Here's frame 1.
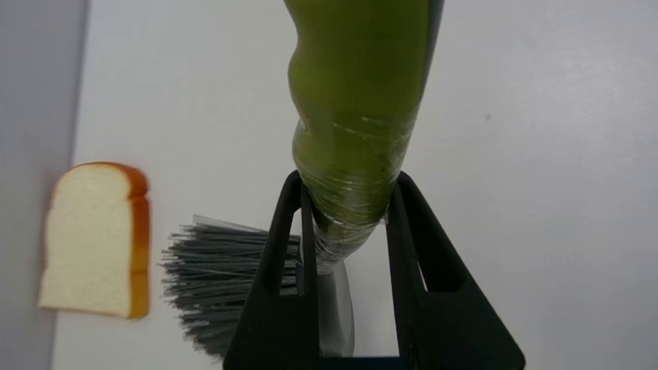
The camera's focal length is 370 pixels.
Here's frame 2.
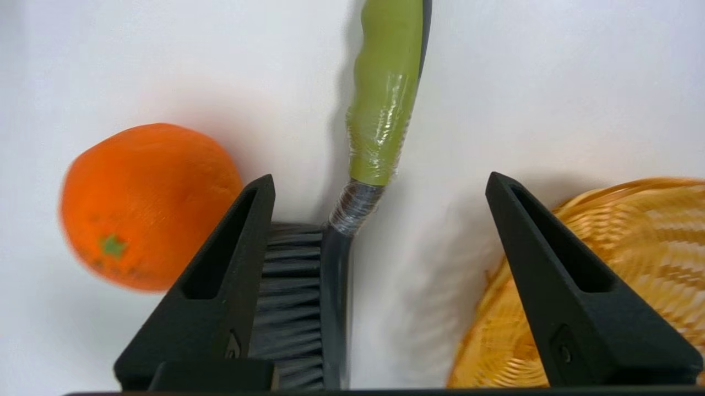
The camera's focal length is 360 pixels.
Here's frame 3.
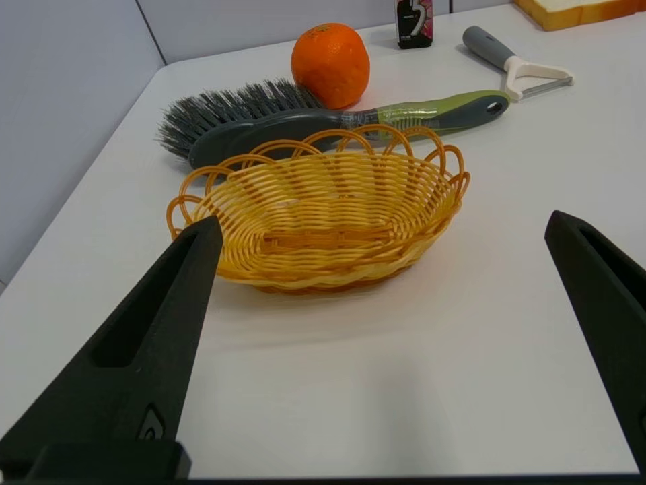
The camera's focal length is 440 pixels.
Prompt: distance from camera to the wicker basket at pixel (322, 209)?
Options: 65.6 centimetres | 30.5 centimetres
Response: 30.5 centimetres

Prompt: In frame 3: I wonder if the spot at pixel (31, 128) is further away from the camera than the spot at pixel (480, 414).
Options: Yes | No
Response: Yes

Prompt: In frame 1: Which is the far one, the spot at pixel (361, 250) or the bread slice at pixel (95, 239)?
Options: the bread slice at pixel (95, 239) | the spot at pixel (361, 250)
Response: the bread slice at pixel (95, 239)

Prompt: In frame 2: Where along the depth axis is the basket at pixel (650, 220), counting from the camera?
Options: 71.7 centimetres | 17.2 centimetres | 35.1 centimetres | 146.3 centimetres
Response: 17.2 centimetres

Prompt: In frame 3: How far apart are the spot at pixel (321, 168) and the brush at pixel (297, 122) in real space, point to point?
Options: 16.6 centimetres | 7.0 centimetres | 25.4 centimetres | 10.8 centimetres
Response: 7.0 centimetres

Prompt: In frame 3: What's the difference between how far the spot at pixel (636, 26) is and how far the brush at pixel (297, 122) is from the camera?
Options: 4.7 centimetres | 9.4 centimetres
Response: 9.4 centimetres

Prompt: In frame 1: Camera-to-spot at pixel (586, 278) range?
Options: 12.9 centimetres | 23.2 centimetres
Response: 23.2 centimetres

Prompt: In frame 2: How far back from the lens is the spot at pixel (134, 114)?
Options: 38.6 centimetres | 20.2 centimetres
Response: 20.2 centimetres

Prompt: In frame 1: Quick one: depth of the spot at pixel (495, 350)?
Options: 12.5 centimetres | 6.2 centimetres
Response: 6.2 centimetres

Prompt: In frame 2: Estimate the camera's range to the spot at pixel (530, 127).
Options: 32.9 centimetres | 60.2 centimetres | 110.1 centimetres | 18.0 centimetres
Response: 18.0 centimetres

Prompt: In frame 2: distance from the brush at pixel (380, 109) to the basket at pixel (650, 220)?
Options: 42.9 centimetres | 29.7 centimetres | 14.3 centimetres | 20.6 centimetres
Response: 14.3 centimetres

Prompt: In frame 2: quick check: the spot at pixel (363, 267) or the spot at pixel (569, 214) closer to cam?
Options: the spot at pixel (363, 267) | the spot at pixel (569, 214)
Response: the spot at pixel (569, 214)

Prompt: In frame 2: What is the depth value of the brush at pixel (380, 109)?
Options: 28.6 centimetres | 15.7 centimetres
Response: 15.7 centimetres

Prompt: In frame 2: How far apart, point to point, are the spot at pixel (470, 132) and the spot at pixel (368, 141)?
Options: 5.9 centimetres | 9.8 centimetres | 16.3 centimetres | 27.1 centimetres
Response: 5.9 centimetres

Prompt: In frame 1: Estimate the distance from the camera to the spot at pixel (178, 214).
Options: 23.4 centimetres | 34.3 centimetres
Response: 34.3 centimetres

